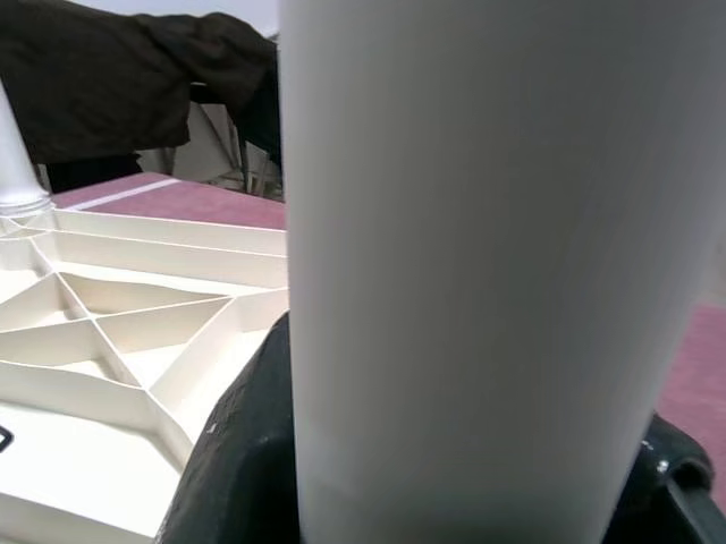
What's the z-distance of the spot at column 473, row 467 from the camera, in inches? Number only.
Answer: 2.5
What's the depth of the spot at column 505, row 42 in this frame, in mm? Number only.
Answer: 47
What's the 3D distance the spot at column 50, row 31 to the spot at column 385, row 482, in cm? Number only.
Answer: 103.6
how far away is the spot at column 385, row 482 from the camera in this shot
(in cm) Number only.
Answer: 6.5
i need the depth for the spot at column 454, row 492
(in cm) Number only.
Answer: 6.4
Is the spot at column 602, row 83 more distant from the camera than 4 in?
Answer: no
